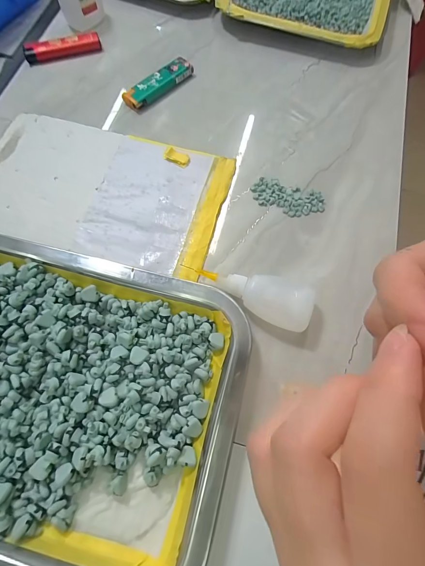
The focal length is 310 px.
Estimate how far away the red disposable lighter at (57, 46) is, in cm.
32.8
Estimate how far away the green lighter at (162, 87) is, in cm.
31.5
